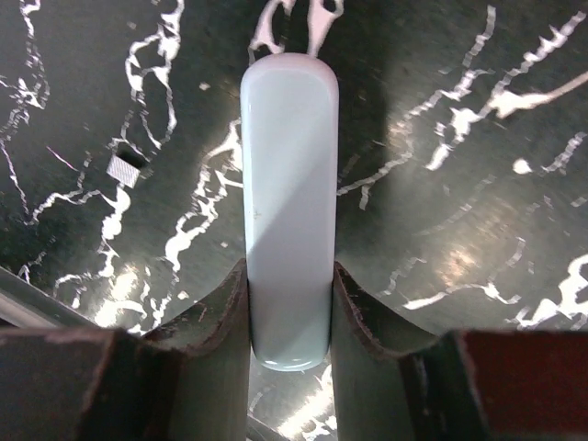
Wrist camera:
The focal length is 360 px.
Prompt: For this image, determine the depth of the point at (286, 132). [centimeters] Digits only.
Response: 10.1

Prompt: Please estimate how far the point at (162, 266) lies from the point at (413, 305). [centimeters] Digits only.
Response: 12.6

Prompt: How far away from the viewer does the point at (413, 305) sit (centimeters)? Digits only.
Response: 17.2

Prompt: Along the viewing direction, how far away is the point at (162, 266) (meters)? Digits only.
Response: 0.182

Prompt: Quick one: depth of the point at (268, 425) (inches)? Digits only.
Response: 8.5

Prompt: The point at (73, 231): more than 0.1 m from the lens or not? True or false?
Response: True

